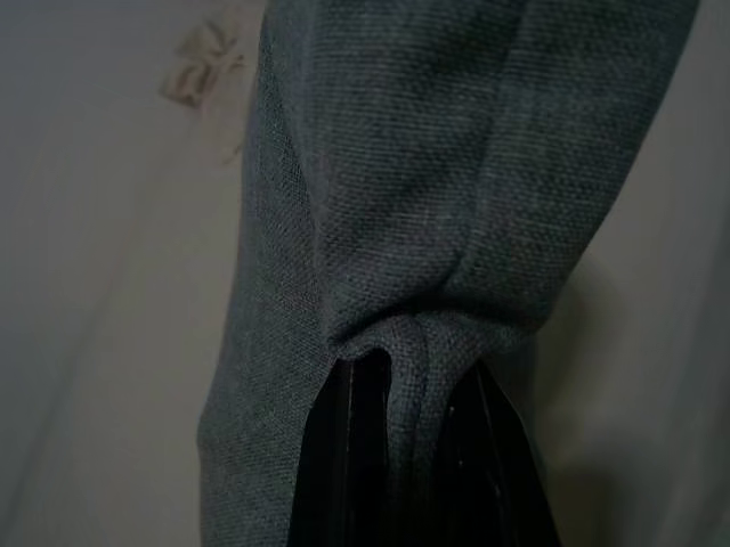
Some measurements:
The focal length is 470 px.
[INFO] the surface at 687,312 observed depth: 297mm
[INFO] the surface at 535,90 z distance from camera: 66mm
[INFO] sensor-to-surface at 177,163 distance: 843mm
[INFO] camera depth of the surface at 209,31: 862mm
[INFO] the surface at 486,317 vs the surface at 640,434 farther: the surface at 640,434
